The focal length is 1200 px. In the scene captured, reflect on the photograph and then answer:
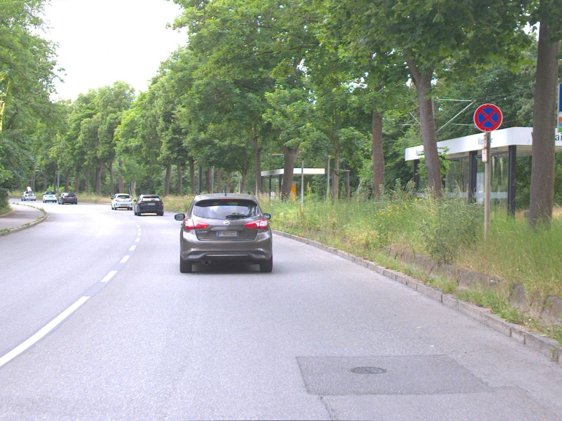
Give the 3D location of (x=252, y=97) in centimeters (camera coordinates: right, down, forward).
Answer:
(-133, -516, 5520)

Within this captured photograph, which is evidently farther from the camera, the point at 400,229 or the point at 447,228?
the point at 400,229

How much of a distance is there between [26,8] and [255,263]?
74.9 ft

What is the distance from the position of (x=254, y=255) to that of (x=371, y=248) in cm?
556

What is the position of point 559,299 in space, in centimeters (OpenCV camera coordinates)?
(303, 96, 1314)

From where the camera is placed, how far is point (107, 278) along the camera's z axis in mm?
21989

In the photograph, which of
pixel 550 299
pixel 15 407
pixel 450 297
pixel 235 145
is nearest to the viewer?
pixel 15 407

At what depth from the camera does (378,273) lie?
23.2 m

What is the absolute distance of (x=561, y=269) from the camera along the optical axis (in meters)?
13.4

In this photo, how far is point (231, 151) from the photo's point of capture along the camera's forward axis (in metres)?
73.3

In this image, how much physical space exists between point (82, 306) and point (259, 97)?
37597 millimetres

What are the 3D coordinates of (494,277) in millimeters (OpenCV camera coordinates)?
(2997, 936, 16961)

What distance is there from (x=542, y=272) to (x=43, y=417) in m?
7.18

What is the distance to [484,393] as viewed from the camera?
9.58 metres

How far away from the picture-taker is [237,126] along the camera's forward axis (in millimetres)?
60331

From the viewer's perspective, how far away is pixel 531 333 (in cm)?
1232

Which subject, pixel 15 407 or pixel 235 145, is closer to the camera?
pixel 15 407

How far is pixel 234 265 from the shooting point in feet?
73.7

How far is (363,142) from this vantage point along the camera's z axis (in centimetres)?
4085

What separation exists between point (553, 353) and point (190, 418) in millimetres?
4305

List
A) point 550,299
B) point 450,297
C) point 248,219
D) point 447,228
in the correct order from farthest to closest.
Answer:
point 248,219 > point 447,228 > point 450,297 > point 550,299

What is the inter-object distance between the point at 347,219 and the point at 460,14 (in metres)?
18.7

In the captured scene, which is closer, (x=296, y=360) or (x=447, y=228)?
(x=296, y=360)
